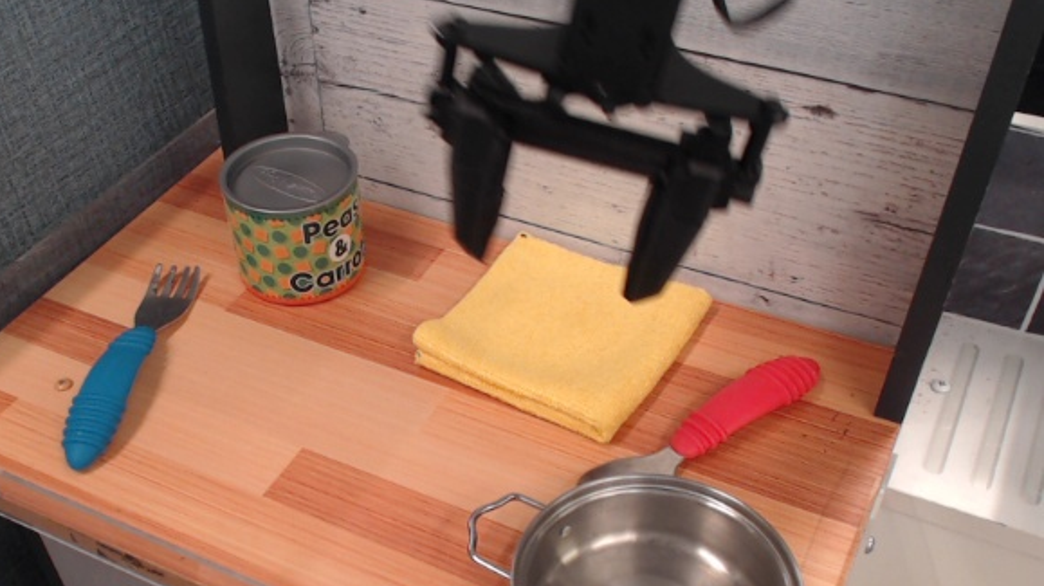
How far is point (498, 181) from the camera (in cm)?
34.9
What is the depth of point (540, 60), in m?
0.314
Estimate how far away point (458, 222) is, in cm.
34.8
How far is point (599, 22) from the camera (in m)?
0.298
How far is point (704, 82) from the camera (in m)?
0.321
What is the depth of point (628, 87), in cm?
30.8
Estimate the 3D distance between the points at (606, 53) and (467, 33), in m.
0.044
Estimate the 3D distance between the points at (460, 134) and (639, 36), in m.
0.059
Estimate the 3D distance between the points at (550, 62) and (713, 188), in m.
0.059
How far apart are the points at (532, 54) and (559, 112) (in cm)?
2.2
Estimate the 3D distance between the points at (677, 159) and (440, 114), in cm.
7.2
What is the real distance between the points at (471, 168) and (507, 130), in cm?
1.6
